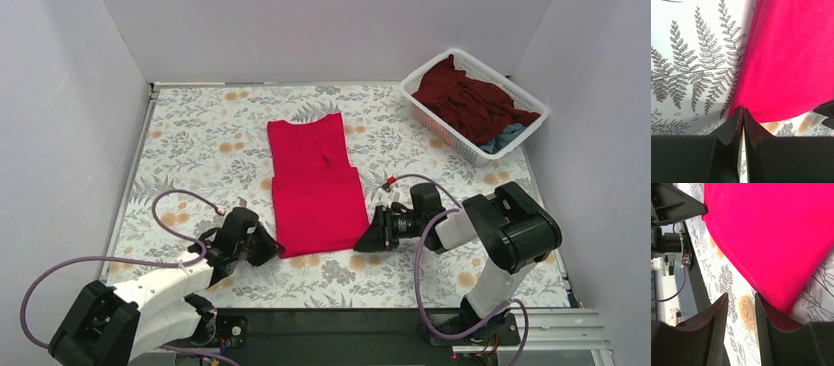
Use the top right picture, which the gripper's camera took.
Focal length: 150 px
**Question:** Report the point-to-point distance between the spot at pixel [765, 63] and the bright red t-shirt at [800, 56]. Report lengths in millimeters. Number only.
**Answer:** 59

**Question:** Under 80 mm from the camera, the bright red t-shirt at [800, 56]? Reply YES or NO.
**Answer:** NO

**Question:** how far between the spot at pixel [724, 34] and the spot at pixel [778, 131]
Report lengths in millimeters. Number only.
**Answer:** 172

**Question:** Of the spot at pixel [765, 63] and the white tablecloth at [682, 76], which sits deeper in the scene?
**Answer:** spot at pixel [765, 63]

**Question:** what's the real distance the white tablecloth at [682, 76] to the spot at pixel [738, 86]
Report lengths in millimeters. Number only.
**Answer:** 50

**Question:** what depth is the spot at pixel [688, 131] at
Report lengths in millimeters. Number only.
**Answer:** 129

